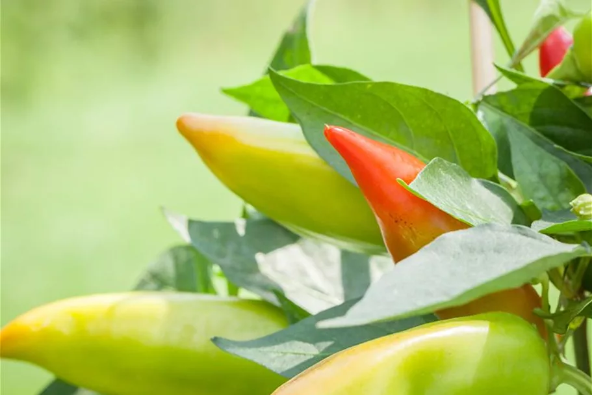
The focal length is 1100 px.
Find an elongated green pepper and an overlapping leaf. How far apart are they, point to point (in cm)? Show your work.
Elongated green pepper: at (284, 178), depth ≈ 41.7 cm
Overlapping leaf: at (390, 121), depth ≈ 39.9 cm
Difference across the image ≈ 4.4 cm
Depth difference = 41.7 - 39.9 = 1.8 cm
Straight-line distance = sqrt(difference across the image^2 + depth difference^2) = sqrt(4.4^2 + 1.8^2) = 4.8 cm
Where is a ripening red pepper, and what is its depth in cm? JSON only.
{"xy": [414, 215], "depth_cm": 36.7}
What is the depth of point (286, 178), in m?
0.417
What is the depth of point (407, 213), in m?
0.366
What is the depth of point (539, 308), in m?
0.378
